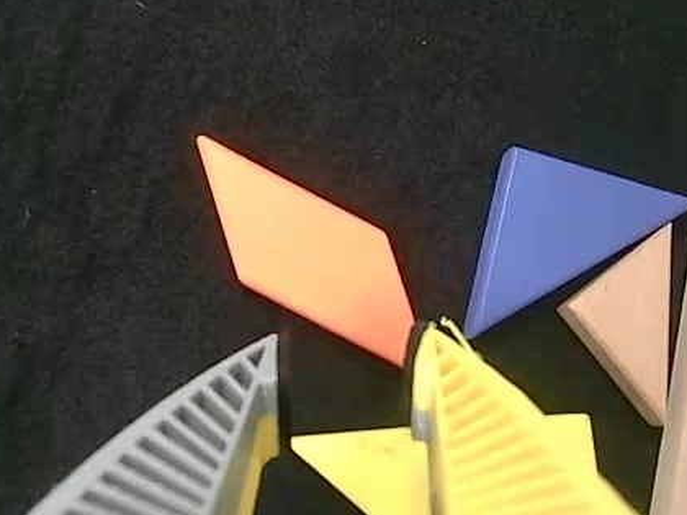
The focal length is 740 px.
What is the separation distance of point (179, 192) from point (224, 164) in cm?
1.3

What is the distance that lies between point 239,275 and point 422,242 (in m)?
0.044

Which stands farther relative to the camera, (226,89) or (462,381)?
(226,89)

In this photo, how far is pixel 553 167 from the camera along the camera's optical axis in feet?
0.582

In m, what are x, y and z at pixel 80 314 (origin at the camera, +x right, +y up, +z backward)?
(-0.059, -0.013, -0.166)

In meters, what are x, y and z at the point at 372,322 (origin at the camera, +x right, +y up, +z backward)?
(0.007, -0.015, -0.171)

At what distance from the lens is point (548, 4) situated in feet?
0.634

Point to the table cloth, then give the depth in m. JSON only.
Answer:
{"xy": [69, 25], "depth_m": 0.177}

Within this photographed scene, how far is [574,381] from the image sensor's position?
0.176 meters

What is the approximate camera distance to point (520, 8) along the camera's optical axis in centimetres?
19.2

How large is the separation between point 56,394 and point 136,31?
0.286 ft

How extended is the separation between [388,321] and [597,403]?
53mm

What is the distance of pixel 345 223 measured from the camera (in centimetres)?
17.4

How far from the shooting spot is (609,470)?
17.4cm

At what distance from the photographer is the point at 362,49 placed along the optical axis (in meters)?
0.185

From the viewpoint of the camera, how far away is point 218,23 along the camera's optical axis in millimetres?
182

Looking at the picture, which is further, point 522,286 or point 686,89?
point 686,89
